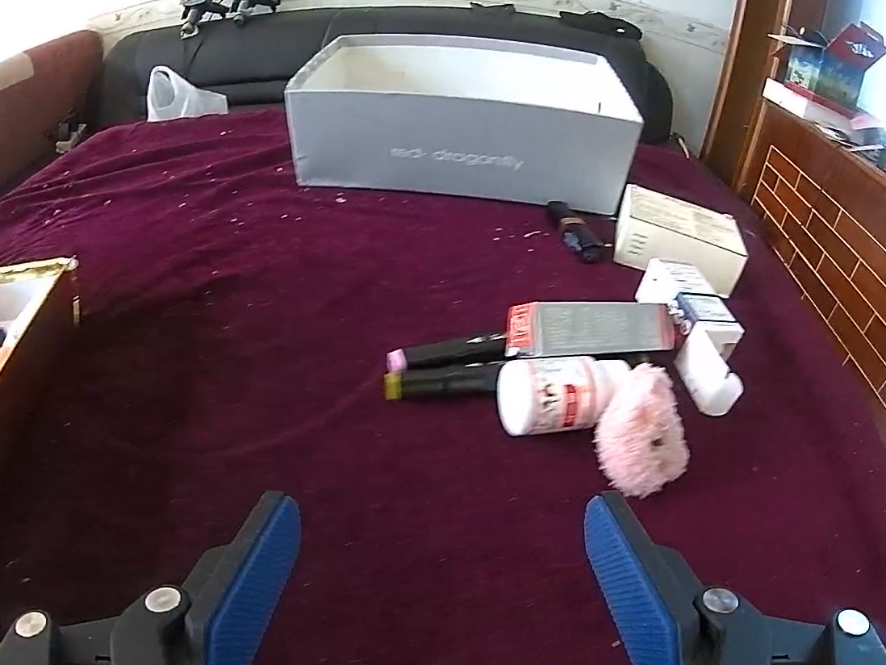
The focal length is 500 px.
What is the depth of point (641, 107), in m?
1.21
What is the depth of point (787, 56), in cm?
76.1
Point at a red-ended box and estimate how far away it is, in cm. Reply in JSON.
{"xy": [586, 328], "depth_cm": 24.8}
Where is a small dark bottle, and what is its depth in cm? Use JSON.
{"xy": [574, 231], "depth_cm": 36.1}
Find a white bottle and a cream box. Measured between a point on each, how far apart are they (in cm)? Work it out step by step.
White bottle: pixel (553, 396), depth ≈ 21.8 cm
Cream box: pixel (683, 235), depth ≈ 32.8 cm
Offset in the image plane ≈ 17.2 cm
Depth offset = 32.8 − 21.8 = 11.0 cm
Distance = √(offset in the image plane² + depth offset²) = √(17.2² + 11.0²) = 20.4 cm
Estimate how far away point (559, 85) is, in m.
0.47
